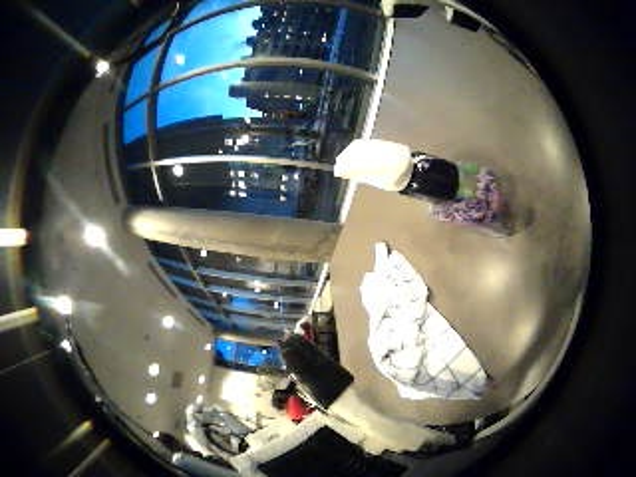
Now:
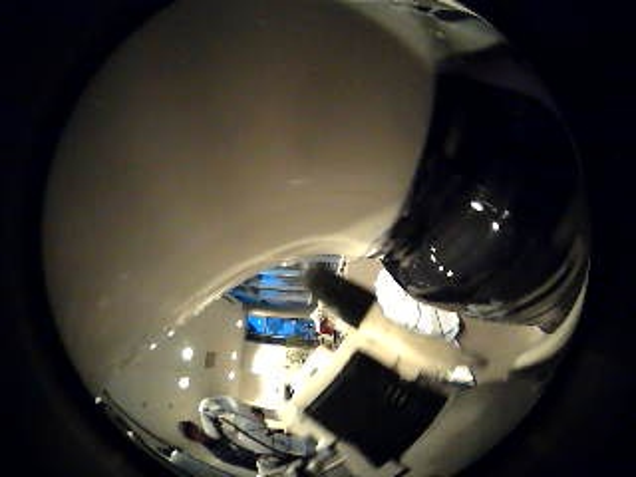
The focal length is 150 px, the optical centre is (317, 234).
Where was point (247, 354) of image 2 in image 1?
[215, 380]
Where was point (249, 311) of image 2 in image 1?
[219, 335]
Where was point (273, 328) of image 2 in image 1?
[243, 356]
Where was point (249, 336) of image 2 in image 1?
[218, 362]
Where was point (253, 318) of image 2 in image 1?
[222, 344]
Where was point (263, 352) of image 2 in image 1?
[232, 379]
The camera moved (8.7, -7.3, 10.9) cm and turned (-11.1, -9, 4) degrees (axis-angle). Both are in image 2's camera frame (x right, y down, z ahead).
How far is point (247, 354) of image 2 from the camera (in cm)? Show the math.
Match in image 1: (215, 380)
Lens distortion: too large to triangulate
Depth by eye ≈ 507.0 cm
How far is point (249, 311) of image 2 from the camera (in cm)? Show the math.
Match in image 1: (219, 335)
Lens distortion: too large to triangulate
Depth by eye ≈ 597.8 cm
